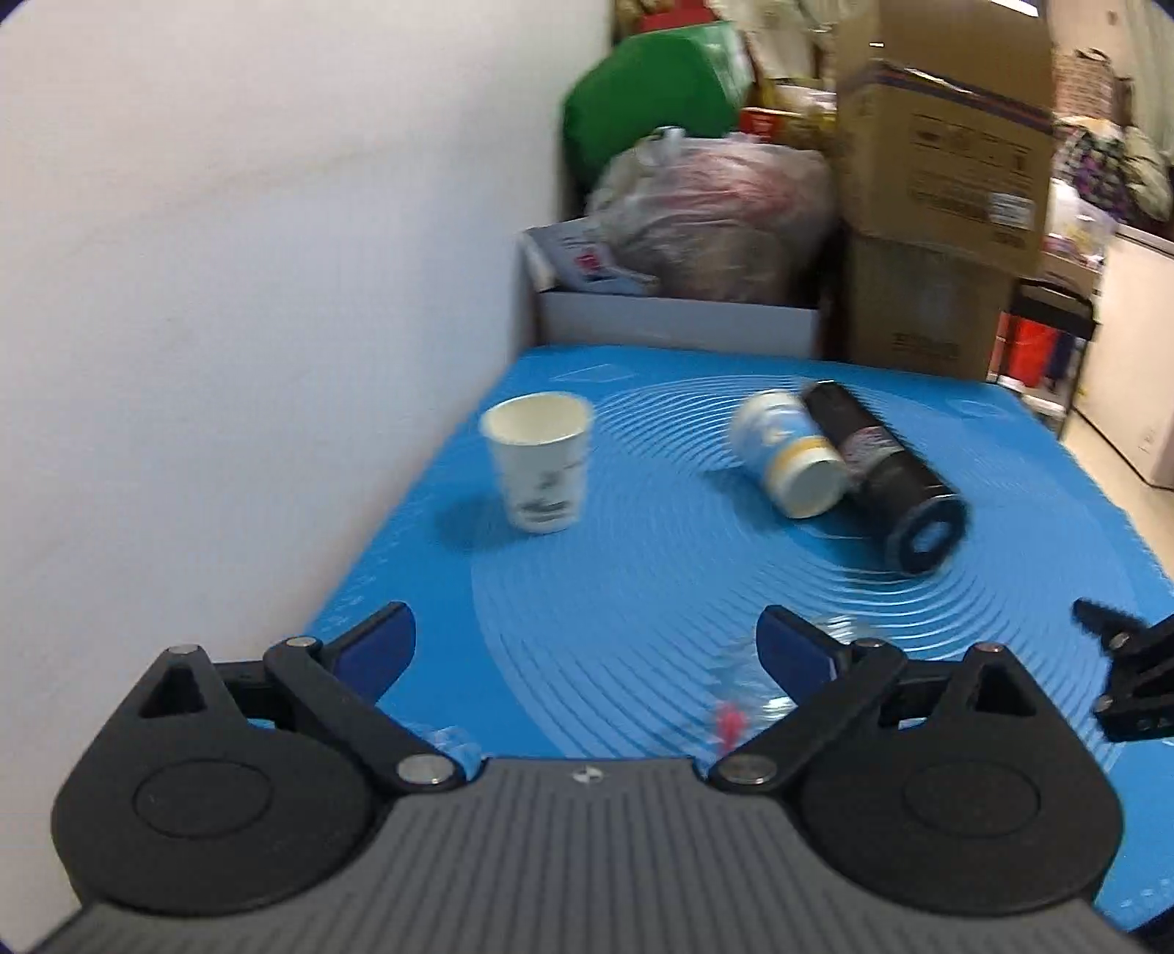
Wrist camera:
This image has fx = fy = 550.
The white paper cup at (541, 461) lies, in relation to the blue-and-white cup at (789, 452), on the left side of it in the image.
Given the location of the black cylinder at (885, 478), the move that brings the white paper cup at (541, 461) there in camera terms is 227 mm right, 10 mm down and 17 mm back.
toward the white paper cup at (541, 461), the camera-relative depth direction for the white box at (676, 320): closer
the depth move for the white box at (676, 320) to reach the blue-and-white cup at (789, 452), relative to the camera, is closer
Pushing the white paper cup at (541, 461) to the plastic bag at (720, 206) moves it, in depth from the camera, farther
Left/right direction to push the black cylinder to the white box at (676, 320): left.
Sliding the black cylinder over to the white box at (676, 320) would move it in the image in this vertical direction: up.
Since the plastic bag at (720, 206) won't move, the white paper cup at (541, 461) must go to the right in the image to meet it.
